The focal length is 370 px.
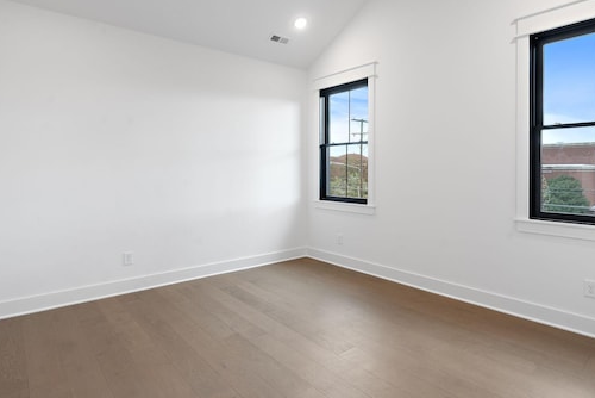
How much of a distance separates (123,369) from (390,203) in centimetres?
285

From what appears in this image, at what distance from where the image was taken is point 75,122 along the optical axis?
11.9 ft

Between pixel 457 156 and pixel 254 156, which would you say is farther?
pixel 254 156

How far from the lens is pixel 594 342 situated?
99.3 inches

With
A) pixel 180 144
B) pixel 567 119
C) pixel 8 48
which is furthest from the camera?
pixel 180 144

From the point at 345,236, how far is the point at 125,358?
2.79 meters

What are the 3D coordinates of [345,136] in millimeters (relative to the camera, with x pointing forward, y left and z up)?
(4797, -642, 824)

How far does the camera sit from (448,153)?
136 inches

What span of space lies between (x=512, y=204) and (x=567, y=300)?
0.83 m

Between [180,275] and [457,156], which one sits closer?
[457,156]

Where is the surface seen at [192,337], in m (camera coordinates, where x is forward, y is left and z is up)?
(2.87, 0.78, -1.03)

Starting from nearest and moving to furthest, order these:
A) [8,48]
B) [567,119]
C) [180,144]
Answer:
1. [567,119]
2. [8,48]
3. [180,144]

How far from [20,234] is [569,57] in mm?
4800

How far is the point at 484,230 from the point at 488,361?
4.01 feet

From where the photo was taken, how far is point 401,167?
391 cm

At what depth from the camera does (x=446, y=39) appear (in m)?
3.40

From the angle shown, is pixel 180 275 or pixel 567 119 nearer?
pixel 567 119

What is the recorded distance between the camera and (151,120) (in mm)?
4032

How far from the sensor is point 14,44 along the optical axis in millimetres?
3342

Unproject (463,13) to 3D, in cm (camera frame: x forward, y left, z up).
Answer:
(326, -154, 171)

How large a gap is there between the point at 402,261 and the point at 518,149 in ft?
5.39

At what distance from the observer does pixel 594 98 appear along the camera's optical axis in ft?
8.51

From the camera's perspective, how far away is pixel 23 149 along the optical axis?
3.40 meters
